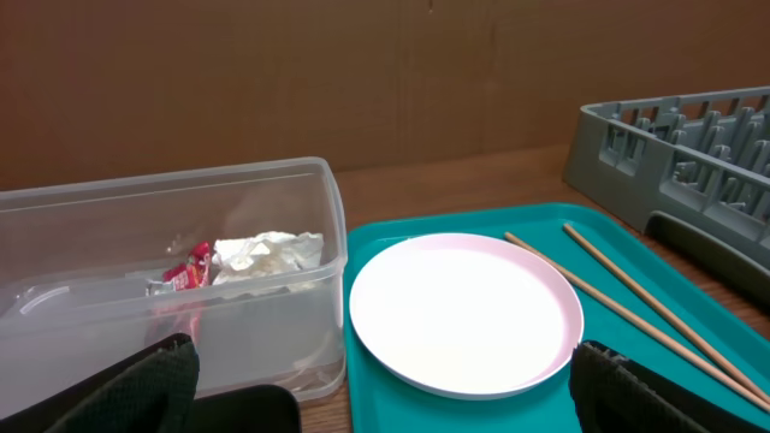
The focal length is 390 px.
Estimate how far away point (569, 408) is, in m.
0.26
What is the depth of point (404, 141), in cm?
62.1
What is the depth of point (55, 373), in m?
0.22
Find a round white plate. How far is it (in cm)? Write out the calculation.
Position in the image: (466, 312)
Opposite edges: (351, 316), (582, 316)
Span in pixels = 582 − 351 = 231 px
Real span ≈ 18.3 cm
Depth = focal length × real span ÷ span in pixels = 390 × 18.3 ÷ 231 = 30.9 cm
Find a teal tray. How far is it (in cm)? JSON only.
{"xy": [394, 408], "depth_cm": 26.5}
